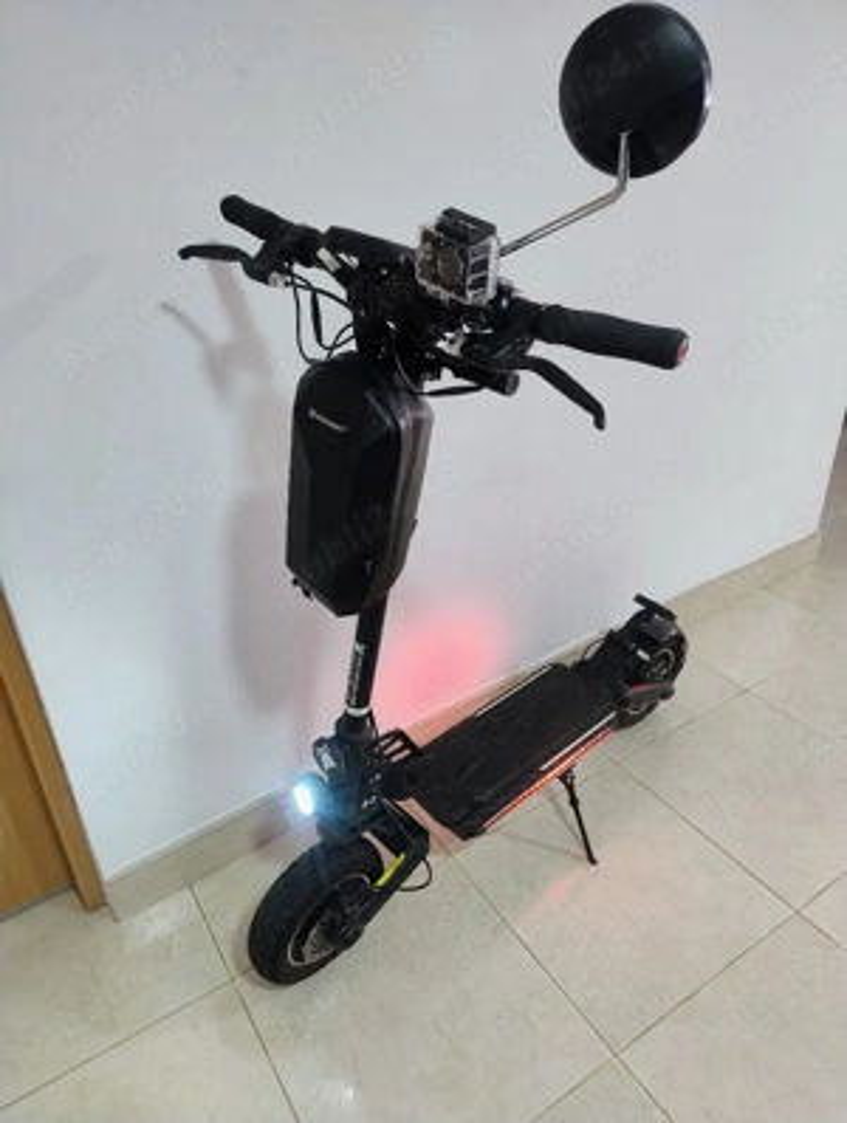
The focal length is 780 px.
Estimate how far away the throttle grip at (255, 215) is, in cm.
91.3
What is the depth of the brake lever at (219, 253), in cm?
89.0
